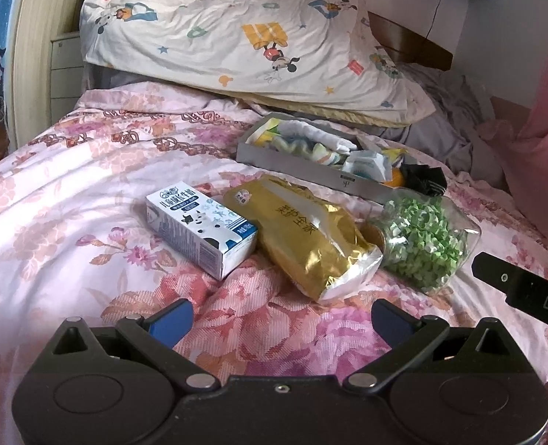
Input: Guess how far the spot at [106, 206] is from the lens.
Output: 273 millimeters.
Input: So how much further back is the spot at [115, 172] than the spot at [235, 202], then?
Output: 44 millimeters.
Input: how much further back is the spot at [204, 238] compared to the spot at [132, 305]
Output: 43 millimeters.
Input: how far away is the spot at [187, 20] from the camera in this shot
Output: 567 millimeters.
Input: how far away is the spot at [365, 199] from the camera in this shot
Output: 423 millimeters.
